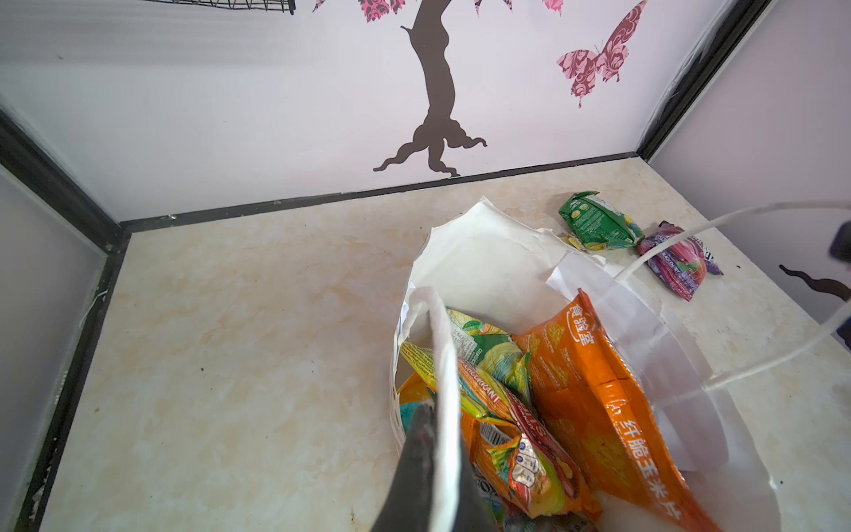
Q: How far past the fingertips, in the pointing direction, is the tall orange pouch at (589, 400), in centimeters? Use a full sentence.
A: Only counting the approach direction, the tall orange pouch at (589, 400) is forward of the fingertip plane by 8.1 centimeters.
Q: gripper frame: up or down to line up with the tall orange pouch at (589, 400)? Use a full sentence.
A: For pointing at the tall orange pouch at (589, 400), the required vertical shift in the tool frame is down.
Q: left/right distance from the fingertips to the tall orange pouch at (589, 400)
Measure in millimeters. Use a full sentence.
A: The side-to-side move that centers the gripper on the tall orange pouch at (589, 400) is 113 millimeters to the right.
